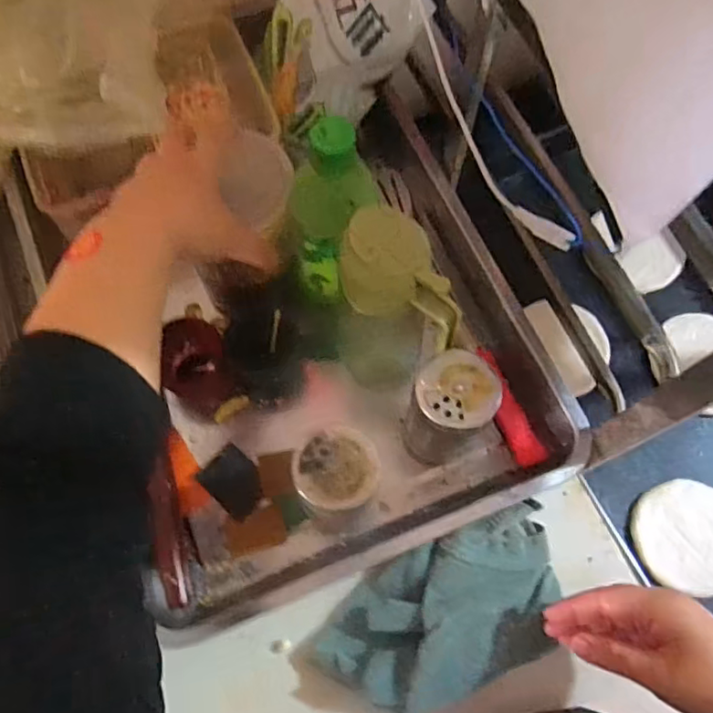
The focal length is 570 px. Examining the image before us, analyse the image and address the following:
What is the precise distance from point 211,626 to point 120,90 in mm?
450

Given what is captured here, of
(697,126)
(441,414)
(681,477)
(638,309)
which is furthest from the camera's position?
(681,477)

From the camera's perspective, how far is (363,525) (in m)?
0.481

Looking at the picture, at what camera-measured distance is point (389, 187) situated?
619 millimetres

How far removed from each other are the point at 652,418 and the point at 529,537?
13.6cm

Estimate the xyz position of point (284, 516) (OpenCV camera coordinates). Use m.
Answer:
(-0.063, 0.142, 0.486)

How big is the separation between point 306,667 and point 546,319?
1.450 feet

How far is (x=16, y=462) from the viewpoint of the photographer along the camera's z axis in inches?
15.02

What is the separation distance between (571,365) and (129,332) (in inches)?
19.61

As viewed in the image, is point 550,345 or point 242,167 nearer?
point 242,167

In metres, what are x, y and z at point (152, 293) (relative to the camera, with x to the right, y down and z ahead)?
(-0.117, -0.034, 0.330)

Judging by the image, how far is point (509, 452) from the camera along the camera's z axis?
0.500 metres

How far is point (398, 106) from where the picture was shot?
59.7 cm

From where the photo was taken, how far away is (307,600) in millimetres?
461

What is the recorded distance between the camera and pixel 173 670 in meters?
0.408

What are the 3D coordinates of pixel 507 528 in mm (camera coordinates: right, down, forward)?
(122, 142, 457)

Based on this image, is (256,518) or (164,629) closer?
(164,629)

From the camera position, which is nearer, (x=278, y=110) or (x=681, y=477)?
(x=278, y=110)

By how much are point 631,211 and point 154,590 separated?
16.16 inches

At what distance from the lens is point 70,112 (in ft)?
1.761

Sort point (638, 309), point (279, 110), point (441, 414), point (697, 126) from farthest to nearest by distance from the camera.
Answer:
1. point (279, 110)
2. point (638, 309)
3. point (441, 414)
4. point (697, 126)

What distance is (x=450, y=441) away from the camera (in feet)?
1.692

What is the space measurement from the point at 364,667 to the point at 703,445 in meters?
0.469
